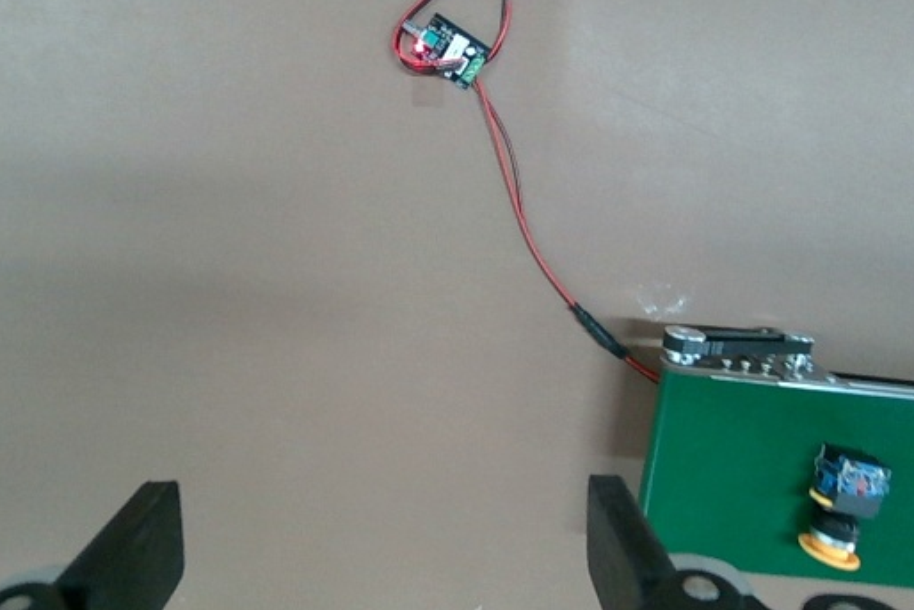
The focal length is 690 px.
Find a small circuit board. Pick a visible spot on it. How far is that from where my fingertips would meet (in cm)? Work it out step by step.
Where the fingertips would meet: at (389, 494), depth ≈ 16.4 cm
Small circuit board: at (445, 43), depth ≈ 50.0 cm
Ahead = object depth − fingertip depth = 50.0 − 16.4 = 33.6 cm
Right of the fingertips ≈ 2.0 cm
Down from the fingertips ≈ -20.0 cm
Total distance = √(ahead² + right² + down²) = √(33.6² + 2.0² + (-20.0)²) = 39.2 cm
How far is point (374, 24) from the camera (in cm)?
50.4
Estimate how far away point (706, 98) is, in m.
0.518
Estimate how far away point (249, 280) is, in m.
0.534
